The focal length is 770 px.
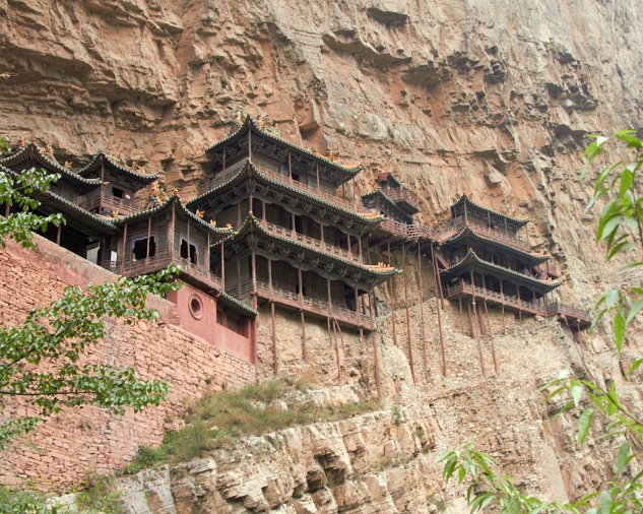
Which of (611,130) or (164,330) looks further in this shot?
(611,130)

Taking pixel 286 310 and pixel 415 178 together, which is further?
pixel 415 178

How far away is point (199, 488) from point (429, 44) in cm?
3983

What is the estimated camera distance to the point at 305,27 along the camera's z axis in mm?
45344

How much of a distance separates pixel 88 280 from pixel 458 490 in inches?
582

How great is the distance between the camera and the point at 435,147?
163ft

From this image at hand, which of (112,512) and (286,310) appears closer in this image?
(112,512)

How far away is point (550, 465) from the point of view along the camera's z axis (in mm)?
32031

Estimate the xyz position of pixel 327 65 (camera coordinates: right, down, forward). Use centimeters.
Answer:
(37, -1153, 4628)

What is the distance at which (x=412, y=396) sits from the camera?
31.2 m

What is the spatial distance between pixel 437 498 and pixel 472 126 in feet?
106

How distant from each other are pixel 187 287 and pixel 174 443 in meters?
7.66

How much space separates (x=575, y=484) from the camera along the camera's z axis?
3253 centimetres

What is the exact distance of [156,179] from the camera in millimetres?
36781

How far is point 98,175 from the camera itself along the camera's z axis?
34.5m

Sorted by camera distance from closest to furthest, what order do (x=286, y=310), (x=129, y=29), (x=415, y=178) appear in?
(x=286, y=310)
(x=129, y=29)
(x=415, y=178)

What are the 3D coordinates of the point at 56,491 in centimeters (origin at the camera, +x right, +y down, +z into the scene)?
(-575, 507, 1666)

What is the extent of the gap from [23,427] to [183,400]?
11021 mm

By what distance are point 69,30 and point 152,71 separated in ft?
14.8

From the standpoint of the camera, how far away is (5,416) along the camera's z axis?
53.0 feet

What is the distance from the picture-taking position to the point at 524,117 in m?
55.1

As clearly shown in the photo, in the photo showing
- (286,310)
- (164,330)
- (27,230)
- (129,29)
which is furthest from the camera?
(129,29)

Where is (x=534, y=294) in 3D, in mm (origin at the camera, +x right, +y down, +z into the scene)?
(13566, 2358, 48875)
